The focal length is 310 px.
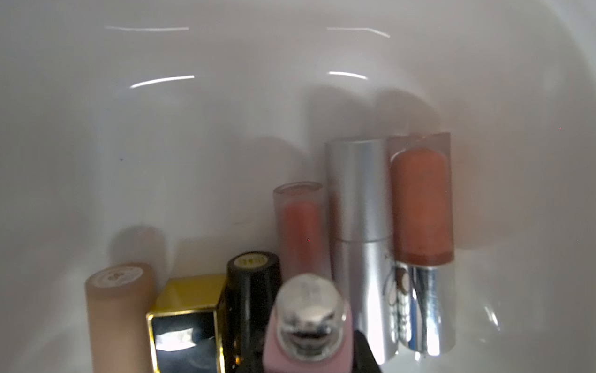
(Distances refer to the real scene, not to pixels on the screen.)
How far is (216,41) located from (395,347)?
0.403 ft

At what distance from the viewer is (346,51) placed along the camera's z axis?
114 millimetres

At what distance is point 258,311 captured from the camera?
11.2 cm

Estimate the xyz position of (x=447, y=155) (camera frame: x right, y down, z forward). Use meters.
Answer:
(0.054, -0.011, 0.111)

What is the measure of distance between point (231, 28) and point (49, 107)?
68 millimetres

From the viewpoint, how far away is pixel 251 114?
117 millimetres

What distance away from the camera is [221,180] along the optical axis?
121mm

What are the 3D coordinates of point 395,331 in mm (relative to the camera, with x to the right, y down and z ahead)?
(36, 49, 117)

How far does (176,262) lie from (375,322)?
0.253 ft

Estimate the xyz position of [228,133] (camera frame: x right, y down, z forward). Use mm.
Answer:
(-26, -19, 118)

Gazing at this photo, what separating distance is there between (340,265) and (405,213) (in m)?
0.029

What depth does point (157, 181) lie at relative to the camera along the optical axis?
0.390 ft

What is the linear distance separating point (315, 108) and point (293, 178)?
1.04 inches

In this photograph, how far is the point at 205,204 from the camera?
122mm

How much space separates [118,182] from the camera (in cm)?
11.7

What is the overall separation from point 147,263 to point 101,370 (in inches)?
1.32

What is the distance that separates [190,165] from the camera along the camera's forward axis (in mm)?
119

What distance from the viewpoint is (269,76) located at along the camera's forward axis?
0.114m
